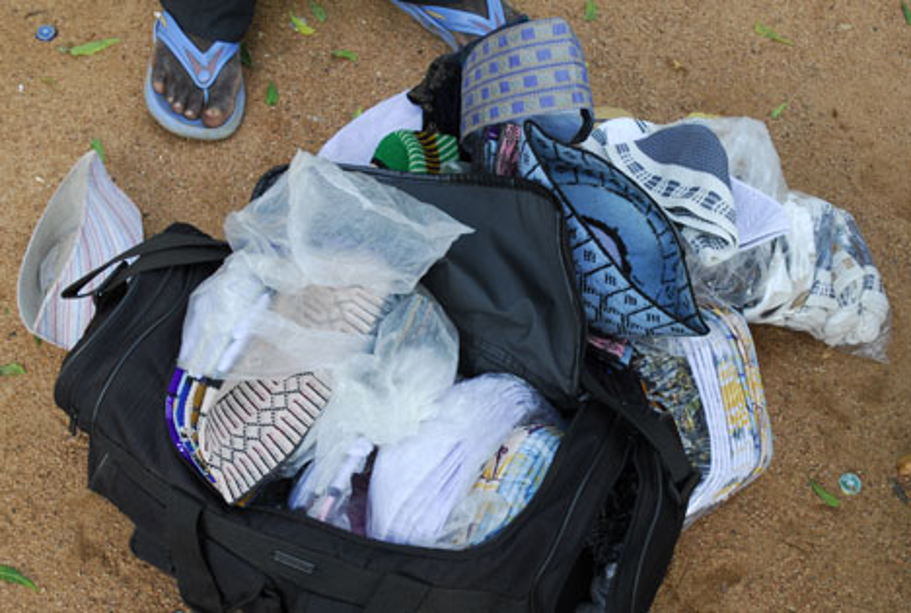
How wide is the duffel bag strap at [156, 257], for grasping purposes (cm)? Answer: approx. 3.0 cm
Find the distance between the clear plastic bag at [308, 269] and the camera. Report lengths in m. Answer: approx. 1.075 m
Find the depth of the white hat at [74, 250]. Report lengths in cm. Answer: approx. 133.9 cm
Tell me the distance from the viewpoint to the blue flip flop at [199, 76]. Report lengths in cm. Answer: approx. 150.8 cm
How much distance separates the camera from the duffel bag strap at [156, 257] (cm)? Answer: approx. 112.0 cm
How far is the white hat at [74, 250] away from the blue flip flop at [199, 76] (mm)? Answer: approx. 307 mm
